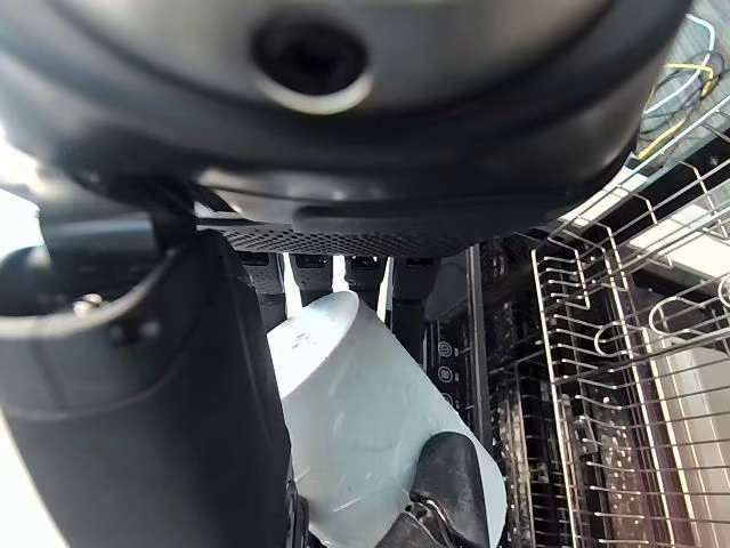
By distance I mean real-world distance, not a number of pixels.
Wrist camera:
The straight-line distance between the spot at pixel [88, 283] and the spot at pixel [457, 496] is 9.9 cm.
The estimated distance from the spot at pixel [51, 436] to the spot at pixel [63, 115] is 4.2 cm.
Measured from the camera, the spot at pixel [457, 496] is 9.5 cm away.
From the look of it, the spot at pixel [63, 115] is 4.3 cm from the camera.
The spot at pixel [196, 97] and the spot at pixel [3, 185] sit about 3.3 cm from each other.
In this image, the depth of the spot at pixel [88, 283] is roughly 4.8 cm.
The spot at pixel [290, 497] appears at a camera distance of 8.5 cm.
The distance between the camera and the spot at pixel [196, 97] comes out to 4.3 cm.
